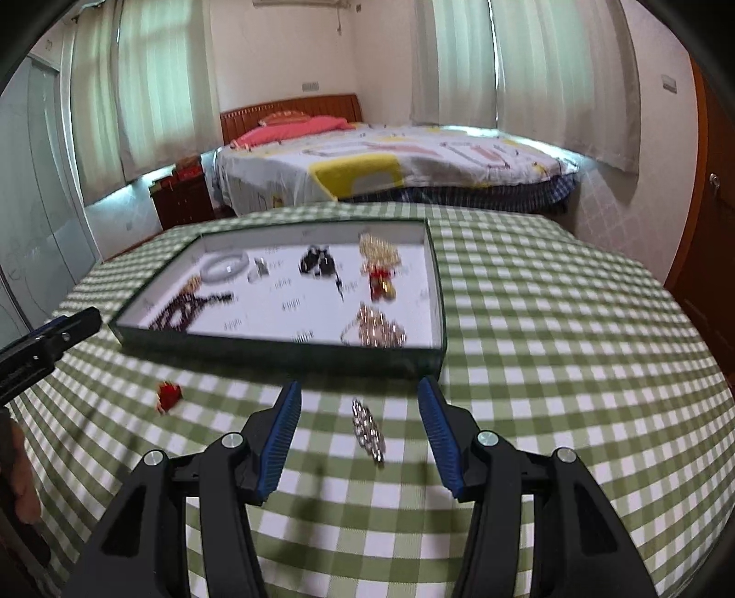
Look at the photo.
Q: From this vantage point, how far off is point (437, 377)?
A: The camera is 18.1 cm from point (437, 377).
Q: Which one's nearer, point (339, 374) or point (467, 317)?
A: Point (339, 374) is closer.
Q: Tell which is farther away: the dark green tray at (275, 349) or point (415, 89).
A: Point (415, 89) is further.
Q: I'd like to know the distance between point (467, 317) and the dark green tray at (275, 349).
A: It comes to 16.1 cm.
